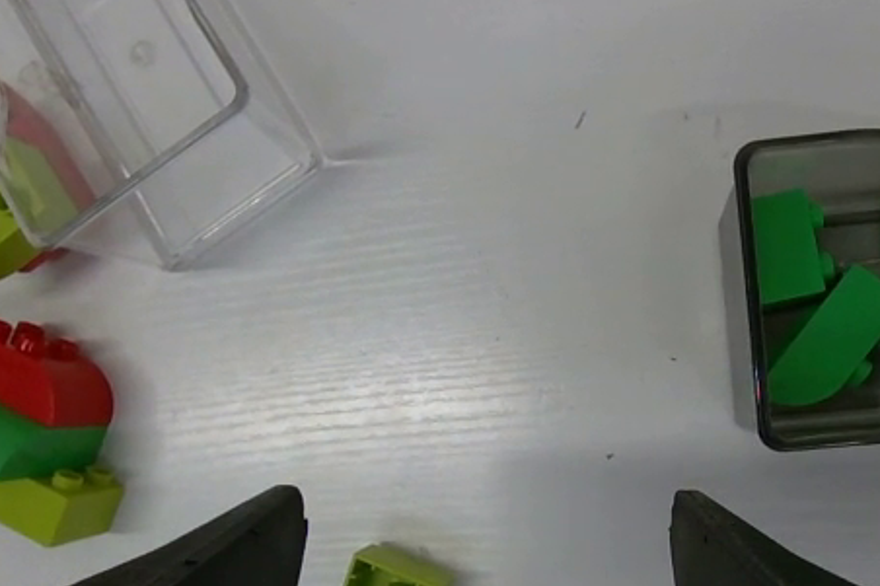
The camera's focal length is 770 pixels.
Estimate how far the yellow-green lego at pixel (x=71, y=507) sits to the left or right of the gripper tips. (in mm) Reply in plain English. Answer: To be in line with the yellow-green lego at pixel (x=71, y=507), the fingertips should slide 147 mm left.
If the gripper moves 110 mm in the direction it points, is it still short of the yellow-green lego at pixel (x=71, y=507), or not? Answer: No.
